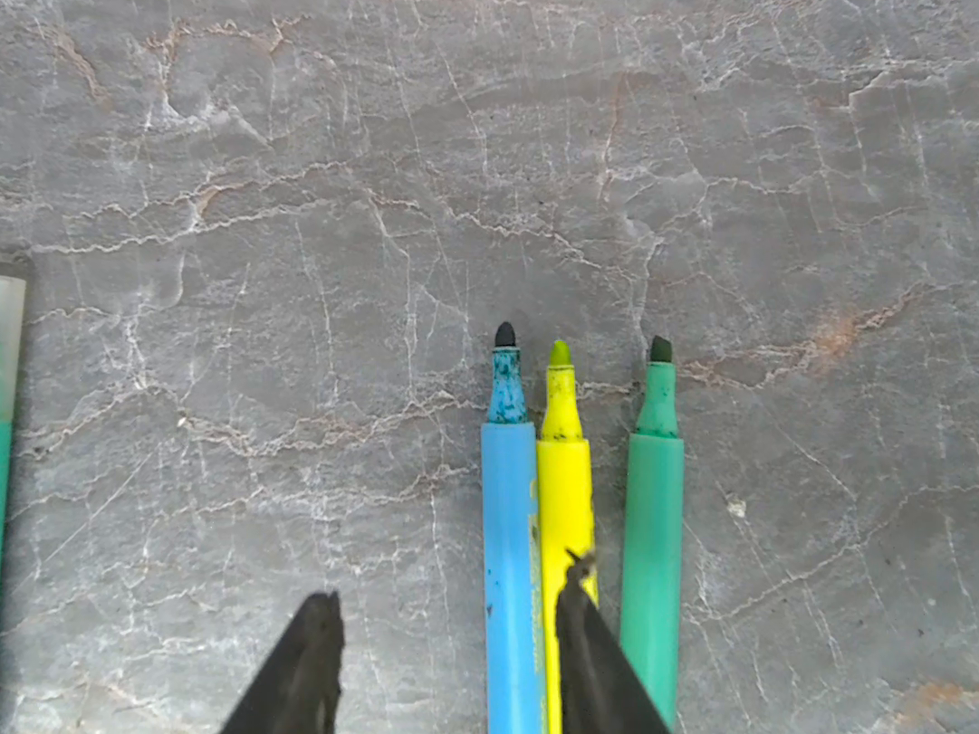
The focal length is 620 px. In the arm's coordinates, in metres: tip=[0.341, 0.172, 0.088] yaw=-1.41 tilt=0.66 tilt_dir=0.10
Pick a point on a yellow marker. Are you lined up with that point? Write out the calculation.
Yellow marker: pixel (561, 450)
Where the gripper would land if lowered vertically: (422, 530)
Offset right in the picture ≈ 0.037 m
Offset up in the picture ≈ 0.020 m
Picture right, in the arm's axes = (cos(yaw), sin(yaw)) = (cos(-1.41), sin(-1.41)) = (0.160, -0.987)
Picture up, in the arm's axes = (-sin(yaw), cos(yaw)) = (0.987, 0.160)
Move = offset right × picture right + offset up × picture up = 0.037 × (0.160, -0.987) + 0.020 × (0.987, 0.160) = (0.026, -0.033) m
Goal = tip + move = (0.341, 0.172) + (0.026, -0.033) = (0.367, 0.139) m
Length of the move = √(0.026² + (-0.033)²) = 0.042 m
Lined up (within 0.02 m)? 0.042 ≥ 0.02, so no
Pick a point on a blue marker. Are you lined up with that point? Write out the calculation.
Blue marker: pixel (507, 434)
Where the gripper would land if lowered vertically: (422, 530)
Offset right in the picture ≈ 0.022 m
Offset up in the picture ≈ 0.025 m
Picture right, in the arm's axes = (cos(yaw), sin(yaw)) = (cos(-1.41), sin(-1.41)) = (0.160, -0.987)
Picture up, in the arm's axes = (-sin(yaw), cos(yaw)) = (0.987, 0.160)
Move = offset right × picture right + offset up × picture up = 0.022 × (0.160, -0.987) + 0.025 × (0.987, 0.160) = (0.028, -0.018) m
Goal = tip + move = (0.341, 0.172) + (0.028, -0.018) = (0.369, 0.154) m
Length of the move = √(0.028² + (-0.018)²) = 0.033 m
Lined up (within 0.02 m)? 0.033 ≥ 0.02, so no
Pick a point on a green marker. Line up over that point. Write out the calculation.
Green marker: pixel (658, 450)
Where the gripper would land if lowered vertically: (422, 530)
Offset right in the picture ≈ 0.063 m
Offset up in the picture ≈ 0.020 m
Picture right, in the arm's axes = (cos(yaw), sin(yaw)) = (cos(-1.41), sin(-1.41)) = (0.160, -0.987)
Picture up, in the arm's axes = (-sin(yaw), cos(yaw)) = (0.987, 0.160)
Move = offset right × picture right + offset up × picture up = 0.063 × (0.160, -0.987) + 0.020 × (0.987, 0.160) = (0.030, -0.059) m
Goal = tip + move = (0.341, 0.172) + (0.030, -0.059) = (0.371, 0.113) m
Length of the move = √(0.030² + (-0.059)²) = 0.066 m
Lined up already (within 0.02 m)? 0.066 ≥ 0.02, so no
